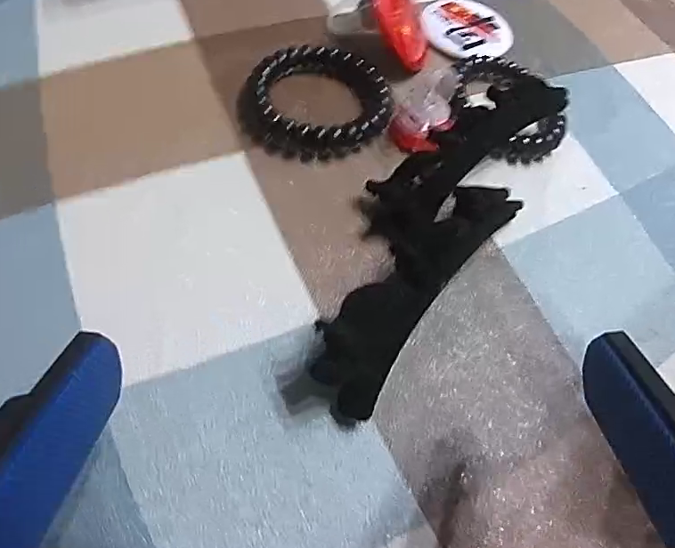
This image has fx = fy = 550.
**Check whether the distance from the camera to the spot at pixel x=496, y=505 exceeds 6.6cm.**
yep

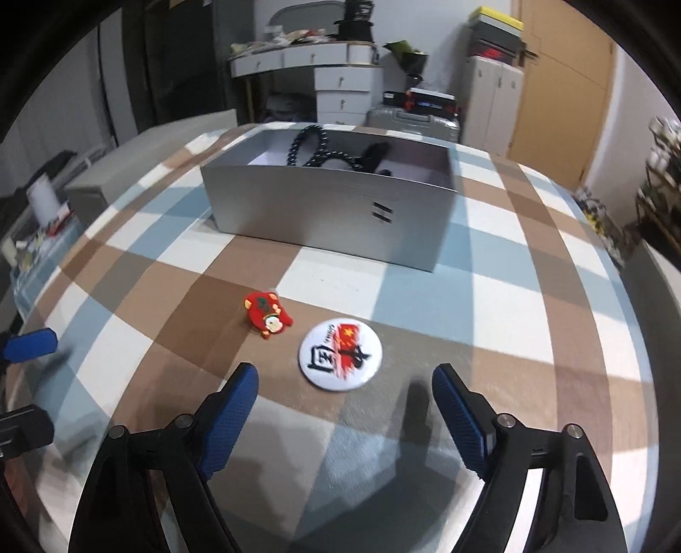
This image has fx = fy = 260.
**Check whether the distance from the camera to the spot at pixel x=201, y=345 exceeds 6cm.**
yep

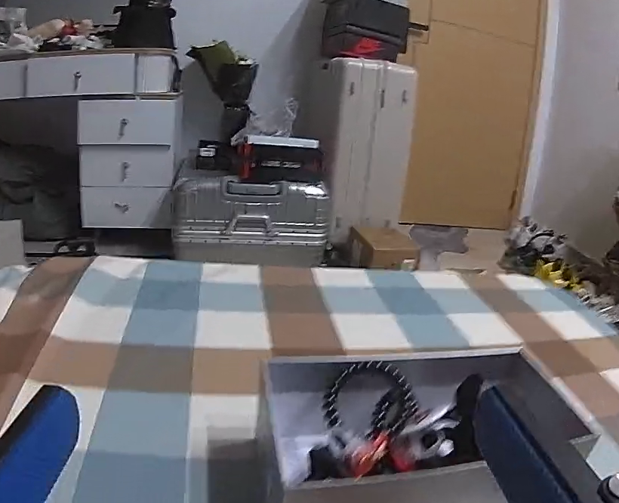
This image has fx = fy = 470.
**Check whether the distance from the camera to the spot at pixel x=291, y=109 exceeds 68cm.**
yep

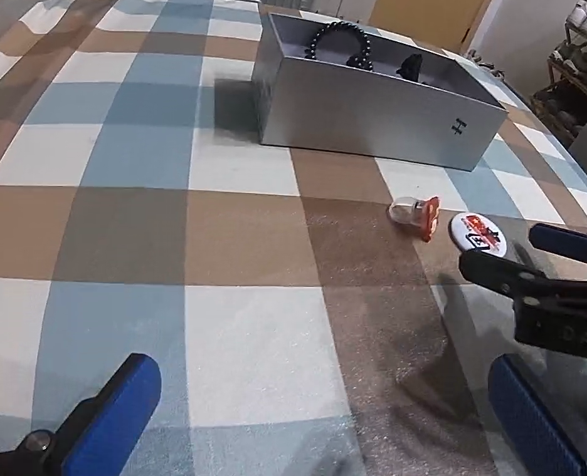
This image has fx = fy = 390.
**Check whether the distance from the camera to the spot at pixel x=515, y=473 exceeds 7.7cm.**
yep

